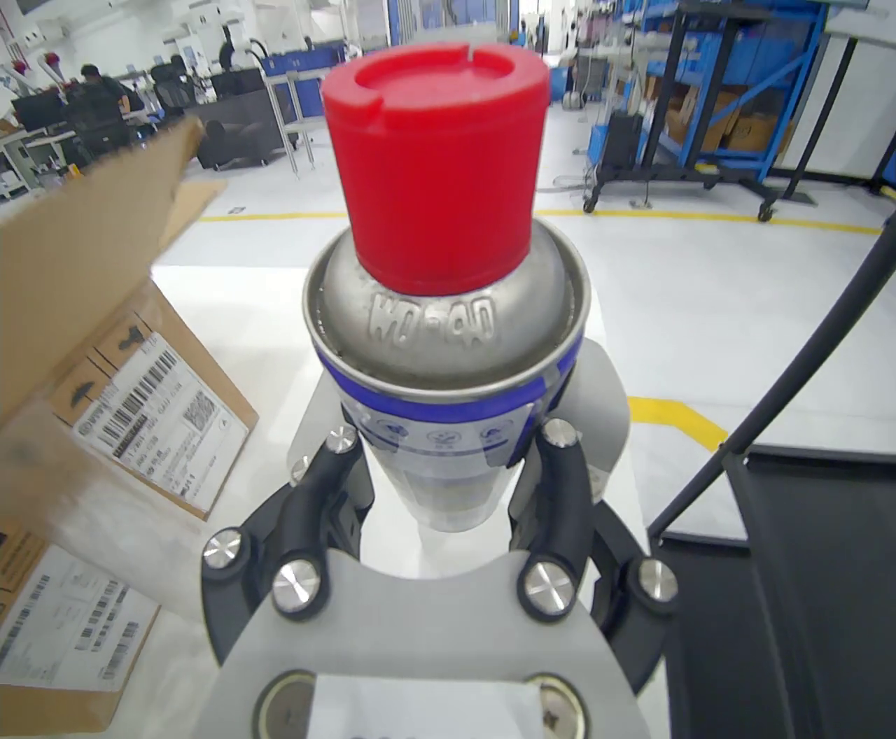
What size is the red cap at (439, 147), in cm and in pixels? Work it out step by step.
Real size ≈ 4.1 cm
Edges: (432, 44), (451, 293)
Size in the image = √((451 − 432)² + (293 − 44)²) = 250 px
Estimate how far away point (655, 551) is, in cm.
63.9
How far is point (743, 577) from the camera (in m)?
0.582
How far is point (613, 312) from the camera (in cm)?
124.7
